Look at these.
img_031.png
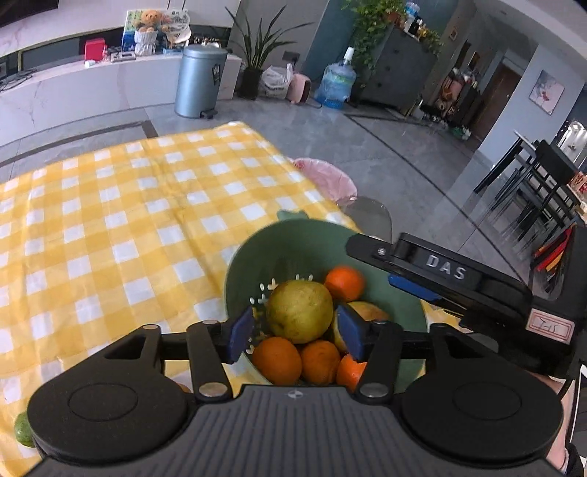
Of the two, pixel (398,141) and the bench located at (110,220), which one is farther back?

pixel (398,141)

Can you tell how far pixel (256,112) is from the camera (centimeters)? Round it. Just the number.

162

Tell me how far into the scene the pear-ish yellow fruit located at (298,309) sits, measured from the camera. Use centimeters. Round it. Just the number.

24

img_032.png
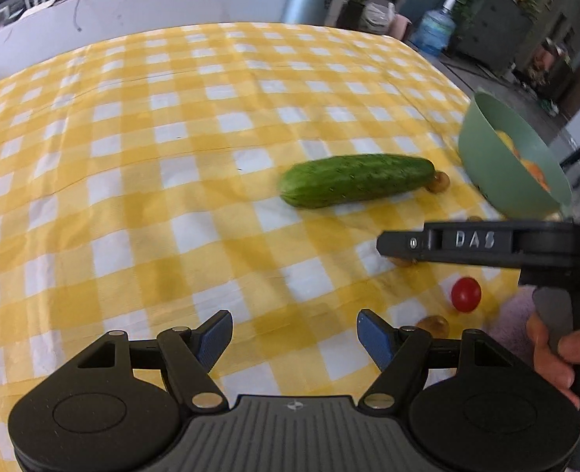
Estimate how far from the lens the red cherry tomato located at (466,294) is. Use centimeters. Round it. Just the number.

20

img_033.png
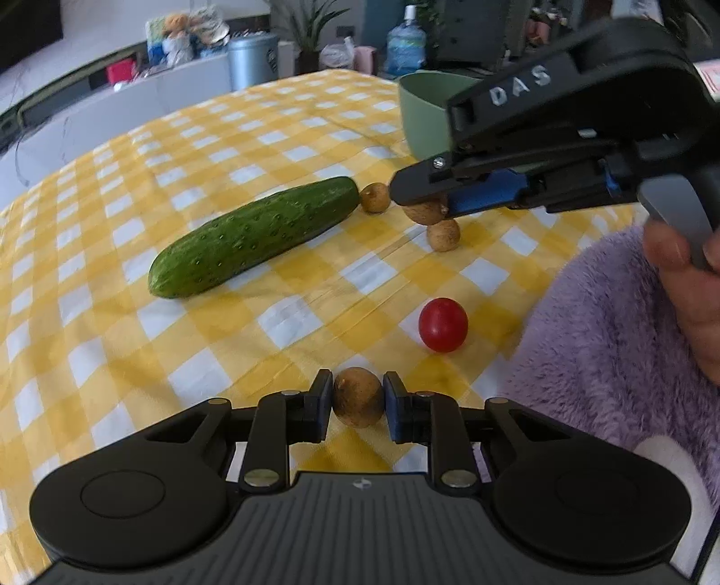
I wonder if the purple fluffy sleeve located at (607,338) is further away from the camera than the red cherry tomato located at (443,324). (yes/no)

no

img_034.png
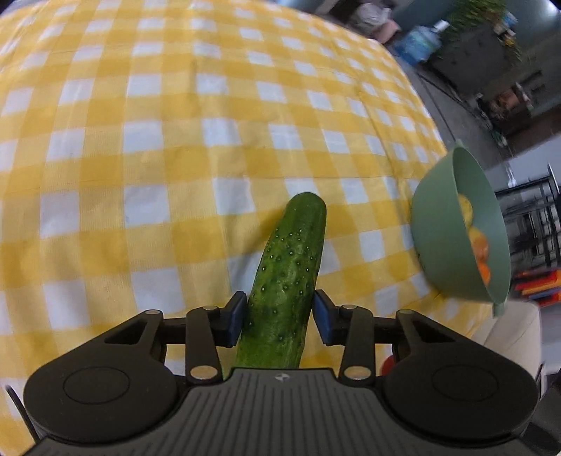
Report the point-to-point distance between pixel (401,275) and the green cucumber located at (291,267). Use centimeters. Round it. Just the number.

16

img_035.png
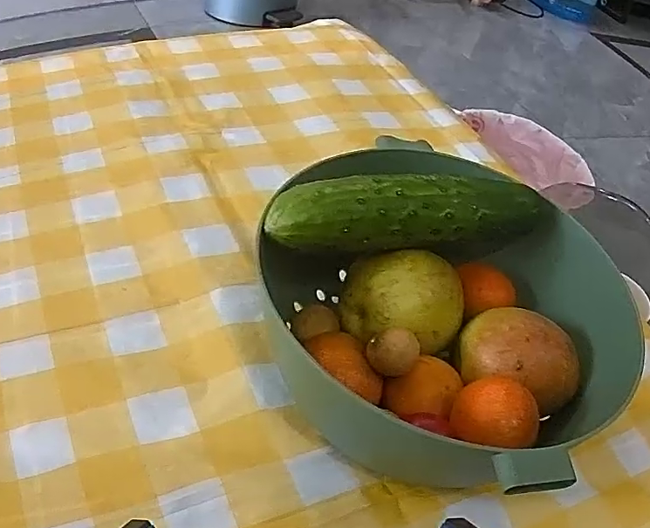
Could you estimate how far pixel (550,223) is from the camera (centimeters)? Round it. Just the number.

36

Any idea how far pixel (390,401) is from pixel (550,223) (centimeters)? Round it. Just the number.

14

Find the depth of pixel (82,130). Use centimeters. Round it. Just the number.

47

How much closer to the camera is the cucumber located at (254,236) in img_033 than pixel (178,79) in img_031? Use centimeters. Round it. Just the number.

107

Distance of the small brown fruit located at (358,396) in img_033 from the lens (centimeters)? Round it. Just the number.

13

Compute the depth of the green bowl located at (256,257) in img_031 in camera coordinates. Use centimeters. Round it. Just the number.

26

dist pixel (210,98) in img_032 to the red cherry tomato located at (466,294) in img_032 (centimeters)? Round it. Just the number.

30

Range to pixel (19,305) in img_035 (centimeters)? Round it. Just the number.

34

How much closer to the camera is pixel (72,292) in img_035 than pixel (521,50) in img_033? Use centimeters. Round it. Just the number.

276

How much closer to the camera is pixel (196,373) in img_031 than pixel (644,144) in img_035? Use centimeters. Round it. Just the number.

154

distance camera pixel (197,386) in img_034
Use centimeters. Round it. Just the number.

6

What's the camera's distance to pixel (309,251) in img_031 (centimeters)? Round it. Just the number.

30

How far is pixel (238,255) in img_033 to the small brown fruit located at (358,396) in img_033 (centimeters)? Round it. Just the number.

11

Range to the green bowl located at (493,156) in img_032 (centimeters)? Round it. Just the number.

25

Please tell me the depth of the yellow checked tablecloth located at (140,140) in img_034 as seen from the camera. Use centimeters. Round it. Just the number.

16

